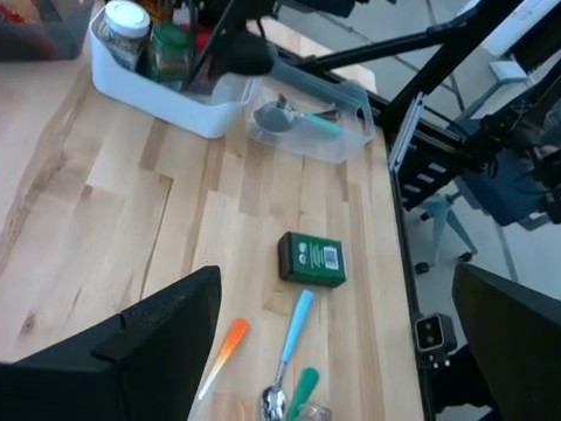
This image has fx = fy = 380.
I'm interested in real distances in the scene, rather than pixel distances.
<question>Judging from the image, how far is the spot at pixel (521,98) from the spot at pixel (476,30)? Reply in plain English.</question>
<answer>It's about 21.6 cm.</answer>
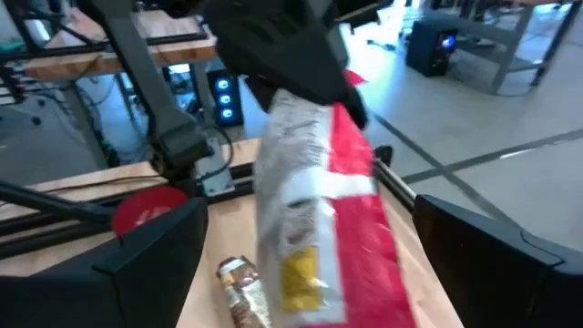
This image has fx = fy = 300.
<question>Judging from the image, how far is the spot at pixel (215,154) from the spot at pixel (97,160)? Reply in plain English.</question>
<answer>It's about 118.3 cm.</answer>
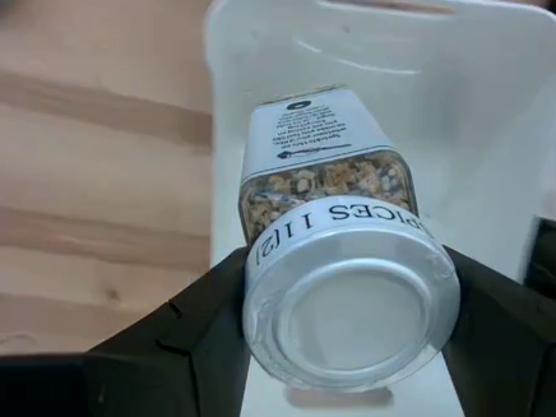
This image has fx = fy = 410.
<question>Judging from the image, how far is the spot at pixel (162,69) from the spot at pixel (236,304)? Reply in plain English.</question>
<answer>It's about 17.4 cm.</answer>
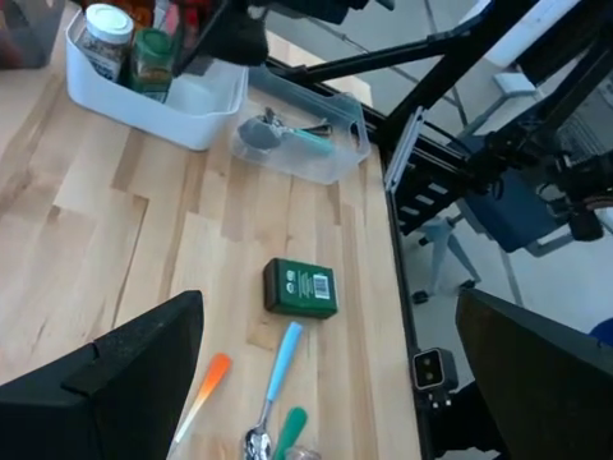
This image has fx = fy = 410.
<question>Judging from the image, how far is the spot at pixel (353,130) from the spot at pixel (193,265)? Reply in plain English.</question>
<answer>It's about 35.6 cm.</answer>
